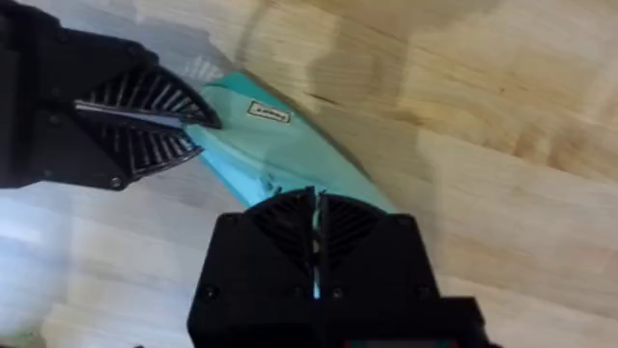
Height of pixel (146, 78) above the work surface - 9.5 centimeters.
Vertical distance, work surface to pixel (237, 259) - 23.0 centimeters.
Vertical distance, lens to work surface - 31.4 centimeters.
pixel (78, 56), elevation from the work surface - 10.8 centimeters.
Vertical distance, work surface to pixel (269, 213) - 20.2 centimeters.
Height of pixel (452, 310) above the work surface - 24.8 centimeters.
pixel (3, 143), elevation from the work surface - 13.9 centimeters.
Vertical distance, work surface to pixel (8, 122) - 13.6 centimeters.
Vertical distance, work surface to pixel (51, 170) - 12.4 centimeters.
